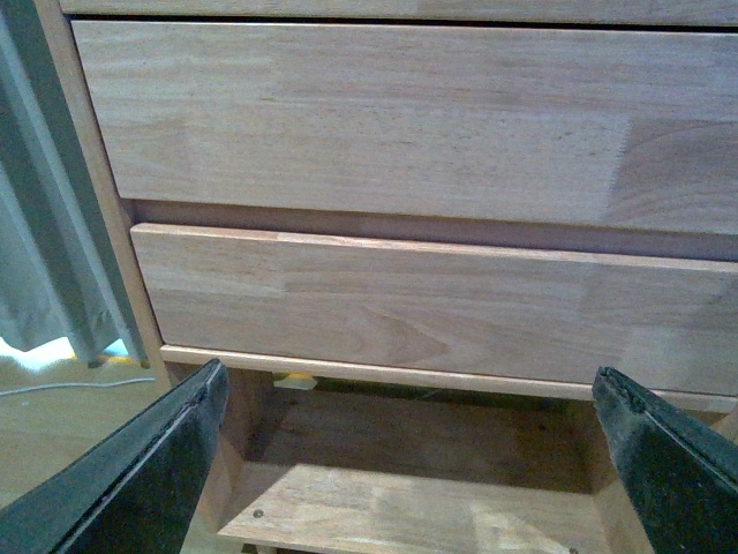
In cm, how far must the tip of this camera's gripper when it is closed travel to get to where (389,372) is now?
34.3

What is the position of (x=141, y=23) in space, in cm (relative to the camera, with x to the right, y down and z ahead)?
(-15.3, -17.5, 30.7)

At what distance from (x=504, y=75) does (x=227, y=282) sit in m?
0.278

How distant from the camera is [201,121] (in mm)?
338

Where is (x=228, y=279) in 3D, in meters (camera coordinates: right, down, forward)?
(-0.125, -0.003, 0.411)

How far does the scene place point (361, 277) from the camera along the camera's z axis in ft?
1.288

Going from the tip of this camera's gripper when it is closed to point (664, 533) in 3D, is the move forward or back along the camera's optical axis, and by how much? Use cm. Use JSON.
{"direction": "back", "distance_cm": 2.1}

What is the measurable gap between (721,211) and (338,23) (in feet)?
0.985

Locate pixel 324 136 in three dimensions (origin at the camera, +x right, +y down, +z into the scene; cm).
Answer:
(-3.2, -10.6, 33.3)

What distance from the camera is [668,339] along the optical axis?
393 mm

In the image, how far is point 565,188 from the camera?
13.13 inches

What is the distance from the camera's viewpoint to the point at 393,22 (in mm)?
293

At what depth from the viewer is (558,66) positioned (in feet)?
0.952

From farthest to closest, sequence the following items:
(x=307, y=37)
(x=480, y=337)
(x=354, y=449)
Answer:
(x=354, y=449) > (x=480, y=337) > (x=307, y=37)

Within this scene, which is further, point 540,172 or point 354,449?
point 354,449

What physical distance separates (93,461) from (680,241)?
40.4 centimetres

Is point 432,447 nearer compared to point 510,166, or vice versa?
point 510,166

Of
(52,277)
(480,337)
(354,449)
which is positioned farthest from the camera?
(52,277)

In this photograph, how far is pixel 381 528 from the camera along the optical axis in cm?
62.6

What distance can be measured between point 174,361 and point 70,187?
52.8 cm

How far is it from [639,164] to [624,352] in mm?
173

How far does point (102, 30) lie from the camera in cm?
31.3

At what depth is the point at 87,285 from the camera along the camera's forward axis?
3.289 ft

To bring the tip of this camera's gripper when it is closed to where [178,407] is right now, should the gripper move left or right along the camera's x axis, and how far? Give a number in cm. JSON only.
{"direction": "left", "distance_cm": 4.3}

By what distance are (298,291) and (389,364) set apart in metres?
0.113

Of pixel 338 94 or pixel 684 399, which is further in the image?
pixel 684 399

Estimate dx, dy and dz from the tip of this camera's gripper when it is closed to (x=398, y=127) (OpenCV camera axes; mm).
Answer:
(12, -131, 221)
